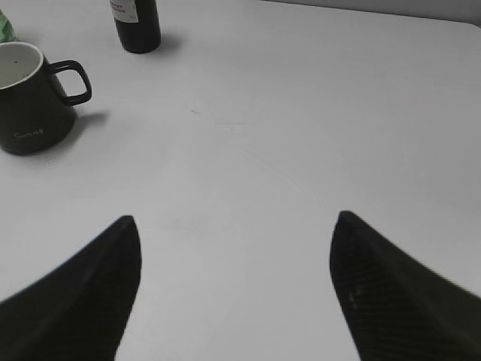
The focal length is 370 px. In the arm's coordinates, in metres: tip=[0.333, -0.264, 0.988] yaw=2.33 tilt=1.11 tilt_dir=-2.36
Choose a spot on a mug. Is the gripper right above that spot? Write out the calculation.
Mug: at (31, 98)
Going straight down, the gripper lands: below the image
Error right in the image ~ -0.200 m
Error up in the image ~ 0.227 m
Image right, in the arm's axes = (cos(yaw), sin(yaw)) = (cos(2.33), sin(2.33)) = (-0.688, 0.725)
Image up, in the arm's axes = (-sin(yaw), cos(yaw)) = (-0.725, -0.688)
Move = error right * image right + error up * image up = -0.200 * (-0.688, 0.725) + 0.227 * (-0.725, -0.688) = (-0.027, -0.301) m
Goal = tip + move = (0.333, -0.264) + (-0.027, -0.301) = (0.306, -0.565) m
Length of the move = sqrt((-0.027)**2 + (-0.301)**2) = 0.302 m
Lined up (within 0.02 m)? 0.302 >= 0.02, so no
